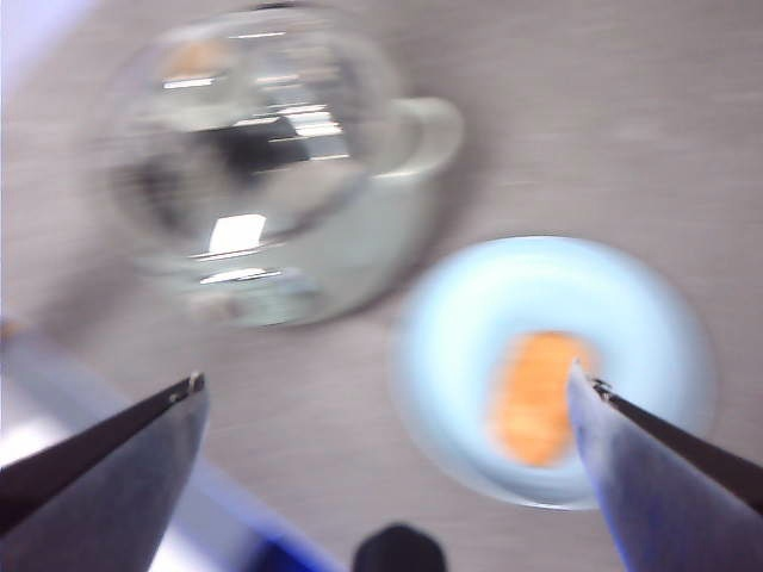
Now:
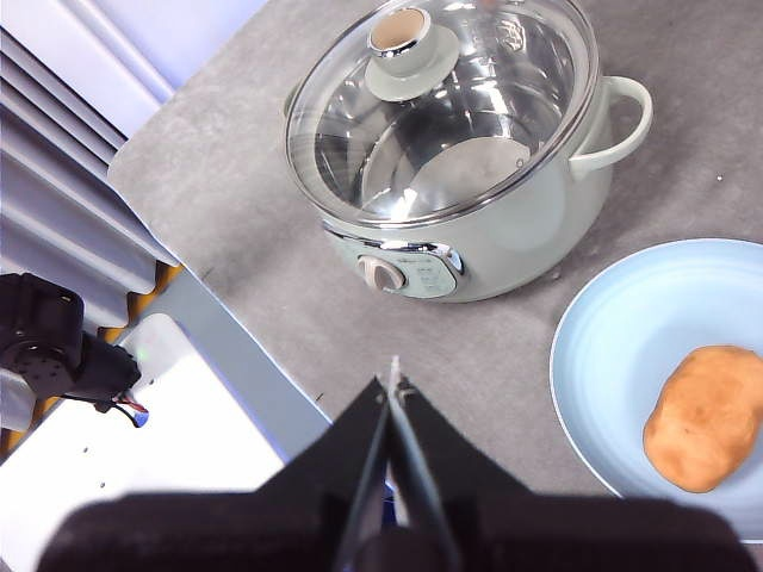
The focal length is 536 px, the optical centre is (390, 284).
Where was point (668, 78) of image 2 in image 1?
[473, 95]
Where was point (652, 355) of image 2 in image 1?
[488, 346]
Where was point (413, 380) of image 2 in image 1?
[273, 408]
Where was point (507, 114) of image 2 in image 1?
[334, 136]
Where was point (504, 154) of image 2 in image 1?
[337, 174]
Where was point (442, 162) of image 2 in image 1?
[279, 186]
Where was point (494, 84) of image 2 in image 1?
[317, 107]
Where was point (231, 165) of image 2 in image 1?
[46, 206]
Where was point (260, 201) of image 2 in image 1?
[84, 243]
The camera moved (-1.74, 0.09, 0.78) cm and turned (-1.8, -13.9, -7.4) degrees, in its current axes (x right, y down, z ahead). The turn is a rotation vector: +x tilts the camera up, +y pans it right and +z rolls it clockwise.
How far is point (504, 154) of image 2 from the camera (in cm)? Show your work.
In image 1: (337, 174)
Lens distortion: small
Without the rotation = (337, 174) rotated by (1.8, 13.9, 7.4) degrees = (484, 158)
Shift in x = 484 - 504 = -20 px
Pixels from centre = 484 - 390 = 94 px
Depth = (focal length · move right - pixels from centre · move ahead) / shift = (536 · (-1.74) - 94 · 0.78) / (-20) = (-932.64 - 73.32) / (-20) = -1005.96 / (-20) = 50.3 cm
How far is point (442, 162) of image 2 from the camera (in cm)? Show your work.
In image 1: (279, 186)
Lens distortion: small
Without the rotation = (279, 186) rotated by (1.8, 13.9, 7.4) degrees = (424, 165)
Shift in x = 424 - 442 = -18 px
Pixels from centre = 424 - 390 = 34 px
Depth = (focal length · move right - pixels from centre · move ahead) / shift = (536 · (-1.74) - 34 · 0.78) / (-18) = (-932.64 - 26.52) / (-18) = -959.16 / (-18) = 53.3 cm
